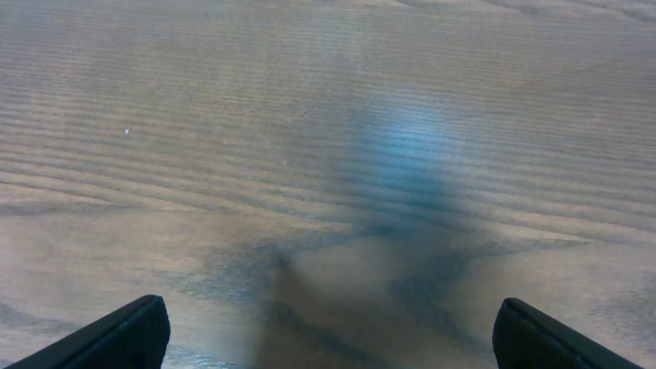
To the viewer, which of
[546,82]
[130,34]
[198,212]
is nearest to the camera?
[198,212]

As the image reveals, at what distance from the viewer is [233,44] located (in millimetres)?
259

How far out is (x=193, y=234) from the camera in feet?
0.647

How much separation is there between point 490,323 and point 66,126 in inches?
10.93

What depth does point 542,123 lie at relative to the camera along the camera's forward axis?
227mm

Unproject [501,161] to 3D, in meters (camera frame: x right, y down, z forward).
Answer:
(0.105, -0.014, 0.216)

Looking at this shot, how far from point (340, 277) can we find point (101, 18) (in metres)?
0.266

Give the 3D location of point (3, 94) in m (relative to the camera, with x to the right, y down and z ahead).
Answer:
(-0.220, -0.061, 0.241)

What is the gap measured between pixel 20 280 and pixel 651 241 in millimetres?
342

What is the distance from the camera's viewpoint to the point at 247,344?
0.568ft

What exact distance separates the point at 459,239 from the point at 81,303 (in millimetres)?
202

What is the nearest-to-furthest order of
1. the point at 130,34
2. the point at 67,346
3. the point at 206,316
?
1. the point at 67,346
2. the point at 206,316
3. the point at 130,34

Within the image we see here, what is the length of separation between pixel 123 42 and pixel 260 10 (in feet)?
0.340

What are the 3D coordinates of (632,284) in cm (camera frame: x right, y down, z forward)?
(15.9, 5.3, 18.3)

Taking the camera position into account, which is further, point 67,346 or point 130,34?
point 130,34

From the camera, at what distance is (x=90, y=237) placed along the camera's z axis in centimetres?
19.7

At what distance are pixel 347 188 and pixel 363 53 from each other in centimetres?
10.6

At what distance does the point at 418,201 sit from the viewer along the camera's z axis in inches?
8.05

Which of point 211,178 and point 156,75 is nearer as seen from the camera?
point 211,178

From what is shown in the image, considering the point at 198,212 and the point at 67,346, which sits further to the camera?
the point at 198,212

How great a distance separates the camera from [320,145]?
0.726 ft

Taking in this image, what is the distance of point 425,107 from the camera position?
23.4 cm

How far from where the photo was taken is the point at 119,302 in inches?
7.16
